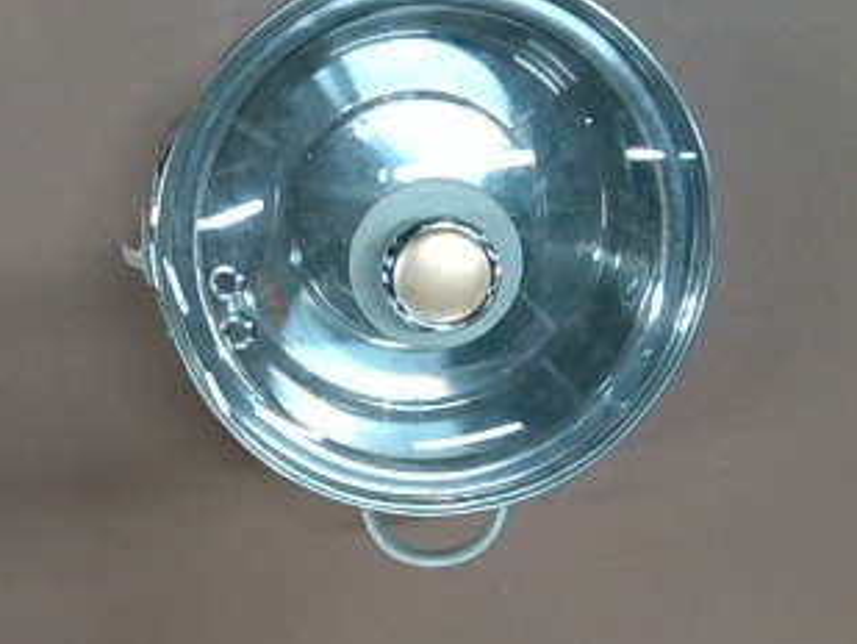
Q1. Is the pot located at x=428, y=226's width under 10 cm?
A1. No

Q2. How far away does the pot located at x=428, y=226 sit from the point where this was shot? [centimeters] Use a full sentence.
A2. Measured from the camera, the pot located at x=428, y=226 is 41.0 cm away.

